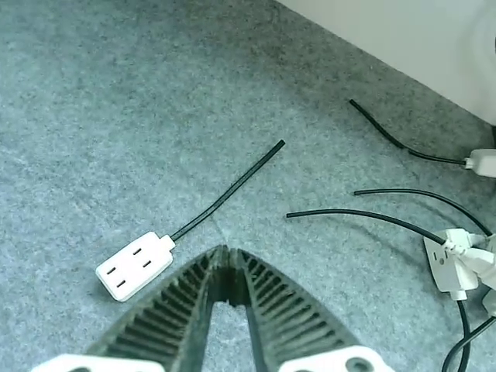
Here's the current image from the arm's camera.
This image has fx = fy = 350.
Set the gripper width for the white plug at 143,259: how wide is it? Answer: 31 millimetres or so.
